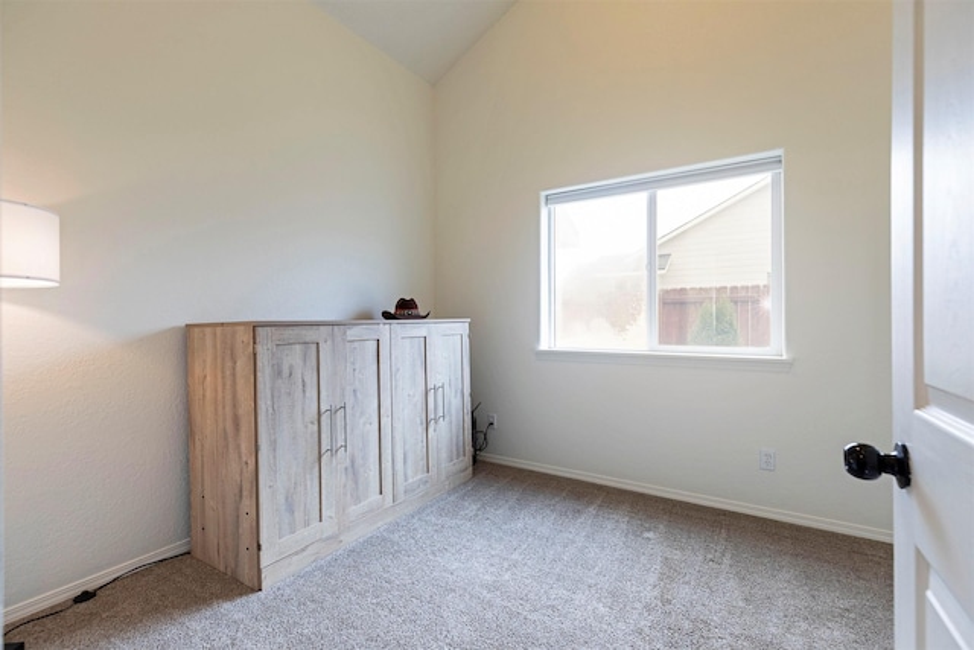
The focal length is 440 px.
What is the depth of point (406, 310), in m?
2.878
